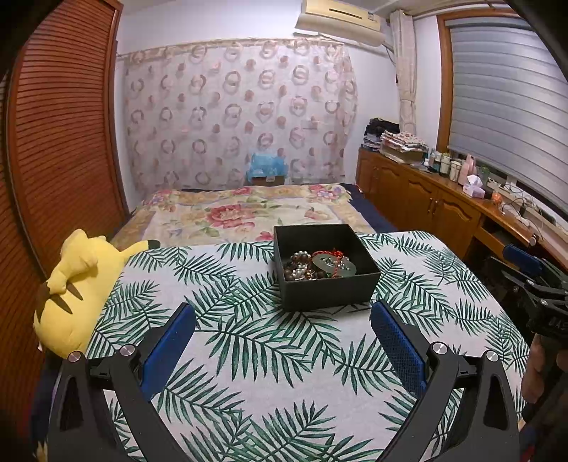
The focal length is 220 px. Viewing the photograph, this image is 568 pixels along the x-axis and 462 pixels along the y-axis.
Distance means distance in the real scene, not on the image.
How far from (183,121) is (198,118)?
14.8cm

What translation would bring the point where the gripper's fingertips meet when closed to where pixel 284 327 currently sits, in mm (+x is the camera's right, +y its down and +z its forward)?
(1, 70, 126)

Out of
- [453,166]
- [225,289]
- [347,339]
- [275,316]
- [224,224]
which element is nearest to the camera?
[347,339]

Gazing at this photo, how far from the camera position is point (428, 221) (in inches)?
51.59

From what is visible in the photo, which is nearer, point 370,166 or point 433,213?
point 433,213

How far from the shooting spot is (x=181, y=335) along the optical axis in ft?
0.296

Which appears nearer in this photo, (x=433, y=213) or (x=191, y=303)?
(x=191, y=303)

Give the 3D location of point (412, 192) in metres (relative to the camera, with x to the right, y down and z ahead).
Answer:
(0.987, -0.379, 1.443)

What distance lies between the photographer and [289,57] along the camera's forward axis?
4.890 feet

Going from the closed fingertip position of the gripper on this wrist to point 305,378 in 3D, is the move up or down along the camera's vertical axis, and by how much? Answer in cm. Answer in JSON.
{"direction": "down", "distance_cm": 11.0}

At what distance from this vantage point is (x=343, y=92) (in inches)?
68.21

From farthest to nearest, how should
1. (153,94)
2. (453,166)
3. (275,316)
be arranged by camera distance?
(153,94), (453,166), (275,316)

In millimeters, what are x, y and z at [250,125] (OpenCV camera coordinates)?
(-309, -1081, 1818)

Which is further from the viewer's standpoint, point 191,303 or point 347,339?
point 191,303

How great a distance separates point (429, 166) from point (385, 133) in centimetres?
48.5

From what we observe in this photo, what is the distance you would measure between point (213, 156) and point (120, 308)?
75.46 inches

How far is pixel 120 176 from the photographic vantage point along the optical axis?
1.701 m

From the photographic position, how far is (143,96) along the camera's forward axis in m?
1.385

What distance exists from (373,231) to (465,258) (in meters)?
0.709

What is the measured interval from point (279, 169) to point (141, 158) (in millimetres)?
1396

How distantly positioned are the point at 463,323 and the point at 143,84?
2.504 metres

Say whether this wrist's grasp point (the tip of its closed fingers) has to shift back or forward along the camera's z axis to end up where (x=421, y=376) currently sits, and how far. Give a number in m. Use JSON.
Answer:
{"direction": "back", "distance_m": 0.076}

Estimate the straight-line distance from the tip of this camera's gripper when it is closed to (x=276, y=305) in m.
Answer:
0.163

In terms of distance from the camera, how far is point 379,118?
5.925 feet

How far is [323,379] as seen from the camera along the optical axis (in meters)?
0.198

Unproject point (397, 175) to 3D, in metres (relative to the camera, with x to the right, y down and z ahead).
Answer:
(0.945, -0.555, 1.585)

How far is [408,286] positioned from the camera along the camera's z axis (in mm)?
314
